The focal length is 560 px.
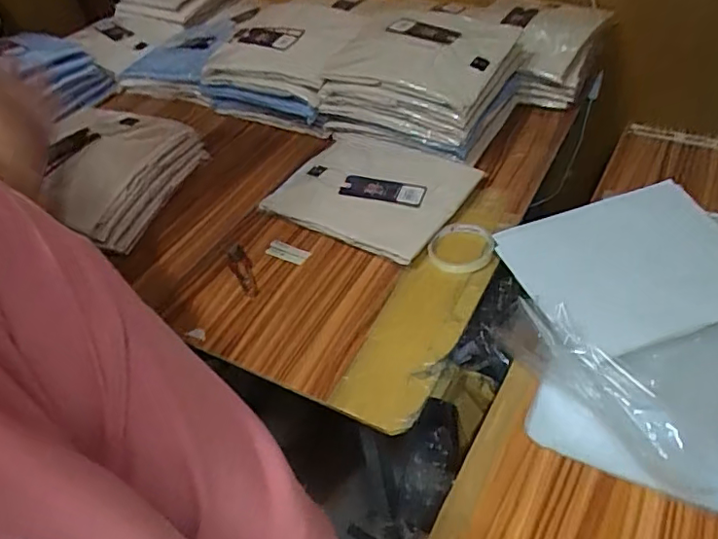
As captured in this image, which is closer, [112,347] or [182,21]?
[112,347]

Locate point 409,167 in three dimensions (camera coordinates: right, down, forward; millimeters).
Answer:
(79, -161, 884)

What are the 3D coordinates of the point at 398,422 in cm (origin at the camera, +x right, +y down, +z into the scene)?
(3.9, 15.3, 55.7)

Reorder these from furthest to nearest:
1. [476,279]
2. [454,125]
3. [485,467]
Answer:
[454,125] > [476,279] > [485,467]

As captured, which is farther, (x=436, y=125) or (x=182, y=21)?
(x=182, y=21)

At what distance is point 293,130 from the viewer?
3.247 ft

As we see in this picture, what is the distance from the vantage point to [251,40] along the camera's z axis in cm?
96.3

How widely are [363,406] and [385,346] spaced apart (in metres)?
0.086

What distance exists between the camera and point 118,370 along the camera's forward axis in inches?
8.82

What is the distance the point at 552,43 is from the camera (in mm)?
938

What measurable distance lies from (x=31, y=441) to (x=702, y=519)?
0.500 m

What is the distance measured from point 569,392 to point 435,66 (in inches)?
21.25

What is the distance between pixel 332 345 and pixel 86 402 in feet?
1.438

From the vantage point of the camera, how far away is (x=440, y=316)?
65.0 centimetres

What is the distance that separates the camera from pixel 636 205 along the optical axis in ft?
2.353

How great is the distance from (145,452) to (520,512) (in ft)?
1.197

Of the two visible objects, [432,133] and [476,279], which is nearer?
[476,279]

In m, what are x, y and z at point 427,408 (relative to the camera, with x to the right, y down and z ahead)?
(0.072, 0.145, 0.582)

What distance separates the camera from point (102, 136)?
2.789 ft

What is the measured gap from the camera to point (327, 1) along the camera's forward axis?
3.576 ft

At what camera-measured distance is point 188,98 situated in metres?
1.103

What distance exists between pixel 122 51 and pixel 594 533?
124.4cm

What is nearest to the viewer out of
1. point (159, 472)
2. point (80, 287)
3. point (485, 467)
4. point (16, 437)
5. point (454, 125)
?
point (16, 437)
